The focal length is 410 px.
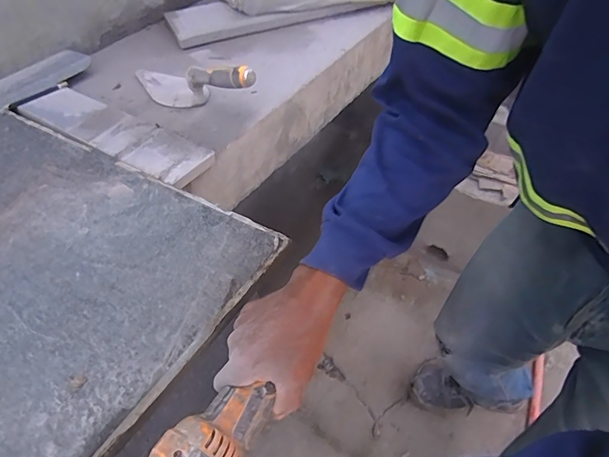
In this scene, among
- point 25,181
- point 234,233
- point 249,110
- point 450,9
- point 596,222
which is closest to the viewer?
point 596,222

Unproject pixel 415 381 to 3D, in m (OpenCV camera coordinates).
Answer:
(0.294, 0.416, 1.117)

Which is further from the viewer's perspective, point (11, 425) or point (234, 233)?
point (234, 233)

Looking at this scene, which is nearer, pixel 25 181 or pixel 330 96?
pixel 25 181

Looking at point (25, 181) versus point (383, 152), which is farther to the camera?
point (25, 181)

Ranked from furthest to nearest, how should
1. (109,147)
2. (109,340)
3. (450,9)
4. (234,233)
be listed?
(109,147) > (234,233) > (109,340) > (450,9)

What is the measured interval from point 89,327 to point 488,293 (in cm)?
54.2

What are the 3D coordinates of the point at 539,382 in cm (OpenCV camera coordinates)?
(60.5, 40.7, 111.5)

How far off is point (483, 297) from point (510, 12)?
0.432 metres

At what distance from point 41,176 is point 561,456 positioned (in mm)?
647

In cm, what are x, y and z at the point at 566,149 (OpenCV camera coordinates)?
(16.3, -4.8, 28.4)

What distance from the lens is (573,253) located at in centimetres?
49.0

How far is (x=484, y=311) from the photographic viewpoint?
0.653 m

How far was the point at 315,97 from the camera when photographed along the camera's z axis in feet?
2.811

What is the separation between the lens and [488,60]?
0.359 metres

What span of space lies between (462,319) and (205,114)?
0.565 m

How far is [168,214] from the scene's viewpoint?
0.513 metres

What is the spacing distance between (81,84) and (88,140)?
23.3 cm

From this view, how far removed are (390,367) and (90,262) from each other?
977 millimetres

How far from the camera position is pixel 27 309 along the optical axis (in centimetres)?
40.4

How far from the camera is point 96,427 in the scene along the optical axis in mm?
322

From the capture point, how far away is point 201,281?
1.432 ft

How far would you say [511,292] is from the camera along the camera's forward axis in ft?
1.893
